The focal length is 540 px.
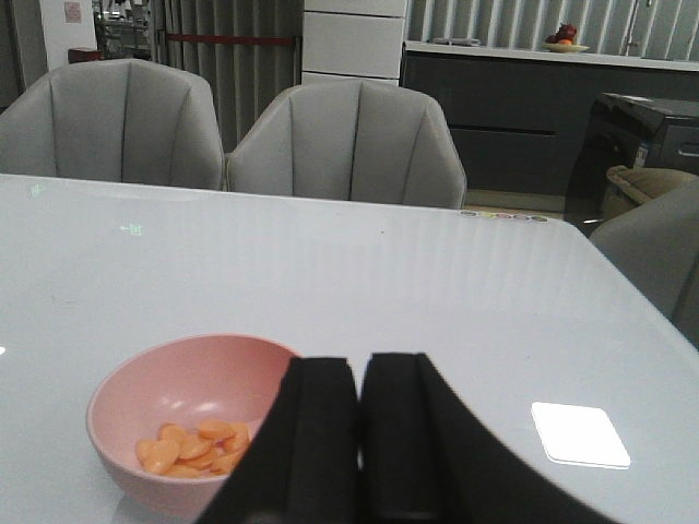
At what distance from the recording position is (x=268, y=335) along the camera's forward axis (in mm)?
493

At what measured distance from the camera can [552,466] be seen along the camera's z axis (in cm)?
36.7

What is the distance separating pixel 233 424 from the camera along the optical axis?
0.369 metres

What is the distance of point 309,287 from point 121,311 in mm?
189

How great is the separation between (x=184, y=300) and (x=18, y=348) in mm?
146

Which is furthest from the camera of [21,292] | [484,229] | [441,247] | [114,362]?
[484,229]

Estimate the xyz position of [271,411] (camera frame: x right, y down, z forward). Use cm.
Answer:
(-1.3, 2.9, 9.6)

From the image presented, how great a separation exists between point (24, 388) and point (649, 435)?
467 millimetres

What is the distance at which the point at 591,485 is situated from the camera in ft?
1.159

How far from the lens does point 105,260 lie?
0.621 metres

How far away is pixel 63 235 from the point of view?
68.1cm

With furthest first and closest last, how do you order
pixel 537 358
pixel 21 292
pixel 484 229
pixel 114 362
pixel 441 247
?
pixel 484 229 > pixel 441 247 > pixel 21 292 > pixel 537 358 > pixel 114 362

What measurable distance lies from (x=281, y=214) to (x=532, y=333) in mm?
415

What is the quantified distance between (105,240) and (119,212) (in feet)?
0.355

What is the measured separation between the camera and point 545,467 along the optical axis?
1.201 feet

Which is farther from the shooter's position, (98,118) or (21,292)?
(98,118)

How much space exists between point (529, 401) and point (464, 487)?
15.43 inches

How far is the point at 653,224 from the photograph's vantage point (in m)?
0.730

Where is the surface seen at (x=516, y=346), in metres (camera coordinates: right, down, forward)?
(0.158, 0.091, 0.504)

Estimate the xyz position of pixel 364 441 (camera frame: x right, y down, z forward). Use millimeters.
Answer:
(3, 33, 93)

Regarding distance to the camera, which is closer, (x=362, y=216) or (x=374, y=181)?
(x=362, y=216)

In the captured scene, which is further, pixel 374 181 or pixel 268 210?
pixel 374 181

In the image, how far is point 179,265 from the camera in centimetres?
61.7
